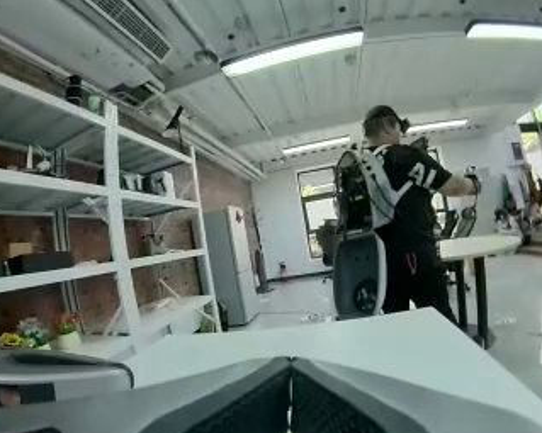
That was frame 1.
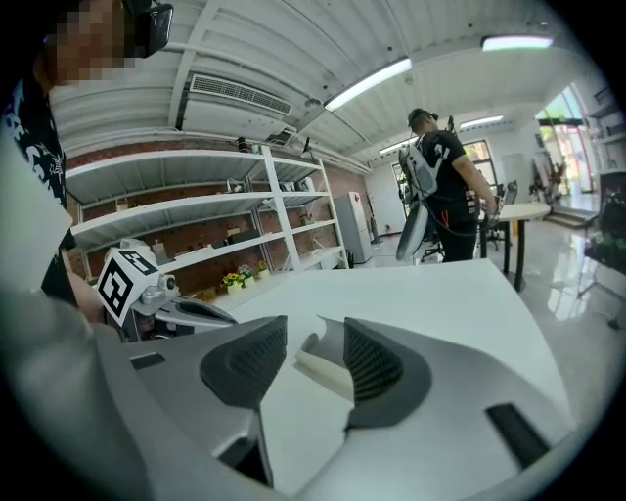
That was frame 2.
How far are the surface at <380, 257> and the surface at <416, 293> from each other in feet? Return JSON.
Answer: {"value_ft": 10.0}
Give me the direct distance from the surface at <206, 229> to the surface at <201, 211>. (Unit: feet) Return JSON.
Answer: {"value_ft": 1.2}
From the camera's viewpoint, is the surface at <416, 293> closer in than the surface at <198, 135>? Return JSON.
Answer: {"value": true}
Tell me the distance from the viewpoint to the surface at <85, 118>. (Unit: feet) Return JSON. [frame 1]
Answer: {"value_ft": 4.1}
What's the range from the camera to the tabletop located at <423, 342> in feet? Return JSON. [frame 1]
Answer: {"value_ft": 1.3}
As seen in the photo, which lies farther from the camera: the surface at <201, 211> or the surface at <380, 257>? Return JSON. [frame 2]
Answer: {"value": "surface at <380, 257>"}
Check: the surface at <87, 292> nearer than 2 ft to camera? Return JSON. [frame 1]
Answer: {"value": false}
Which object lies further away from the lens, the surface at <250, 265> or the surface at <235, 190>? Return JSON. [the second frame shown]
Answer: {"value": "surface at <250, 265>"}
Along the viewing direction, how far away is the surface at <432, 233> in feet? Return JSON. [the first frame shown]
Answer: {"value_ft": 3.6}
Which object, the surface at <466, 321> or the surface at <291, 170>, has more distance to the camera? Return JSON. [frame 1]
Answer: {"value": "surface at <291, 170>"}
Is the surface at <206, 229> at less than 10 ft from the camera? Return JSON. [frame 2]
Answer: {"value": true}
